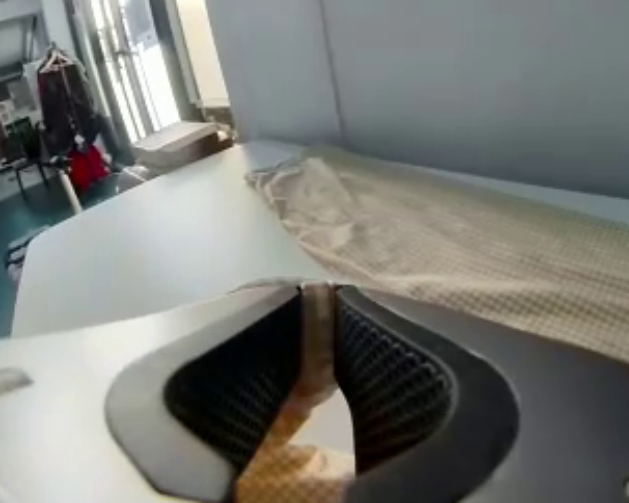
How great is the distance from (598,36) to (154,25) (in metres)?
1.871

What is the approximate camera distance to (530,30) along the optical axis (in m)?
0.304

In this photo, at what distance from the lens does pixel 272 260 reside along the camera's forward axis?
372 millimetres

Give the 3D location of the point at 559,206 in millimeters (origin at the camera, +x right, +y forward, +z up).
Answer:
(289, 318, 33)

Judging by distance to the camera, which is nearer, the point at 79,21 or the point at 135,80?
the point at 135,80

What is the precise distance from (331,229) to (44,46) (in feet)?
15.032

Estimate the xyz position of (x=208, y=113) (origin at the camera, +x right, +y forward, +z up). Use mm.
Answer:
(-596, 1554, 725)

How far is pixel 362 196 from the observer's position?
0.438 metres

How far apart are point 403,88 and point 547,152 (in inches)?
10.39

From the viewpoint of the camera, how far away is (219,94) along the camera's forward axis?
1.412m

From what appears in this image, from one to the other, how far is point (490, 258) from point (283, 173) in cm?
38.2

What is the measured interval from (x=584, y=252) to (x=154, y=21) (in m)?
1.935

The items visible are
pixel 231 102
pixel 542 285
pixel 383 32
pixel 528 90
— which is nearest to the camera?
pixel 542 285

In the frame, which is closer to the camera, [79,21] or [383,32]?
[383,32]

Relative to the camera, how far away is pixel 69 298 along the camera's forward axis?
36.9 cm

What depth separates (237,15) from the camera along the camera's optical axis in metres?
0.619

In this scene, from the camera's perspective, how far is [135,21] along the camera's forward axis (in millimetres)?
1517

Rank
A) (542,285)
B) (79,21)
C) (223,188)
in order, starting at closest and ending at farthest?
(542,285) < (223,188) < (79,21)

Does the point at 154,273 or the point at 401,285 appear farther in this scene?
the point at 154,273

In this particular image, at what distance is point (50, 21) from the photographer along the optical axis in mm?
2318

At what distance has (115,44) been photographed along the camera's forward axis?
5.989 feet

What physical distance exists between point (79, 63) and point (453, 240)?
12.672 feet

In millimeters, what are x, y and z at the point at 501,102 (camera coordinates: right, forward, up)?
(291, 397, 208)
